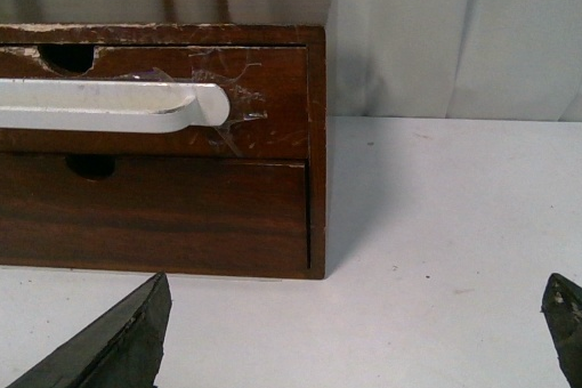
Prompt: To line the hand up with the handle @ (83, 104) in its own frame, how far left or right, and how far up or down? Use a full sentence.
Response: It's 163 millimetres to the left and 38 millimetres down in the gripper's frame.

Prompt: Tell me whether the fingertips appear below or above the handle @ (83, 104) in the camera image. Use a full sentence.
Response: The fingertips appear below the handle @ (83, 104) in the camera image.

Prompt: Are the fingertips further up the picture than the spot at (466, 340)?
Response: Yes.

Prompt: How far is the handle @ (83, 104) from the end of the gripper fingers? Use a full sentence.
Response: The separation between the fingertips and the handle @ (83, 104) measures 273 millimetres.

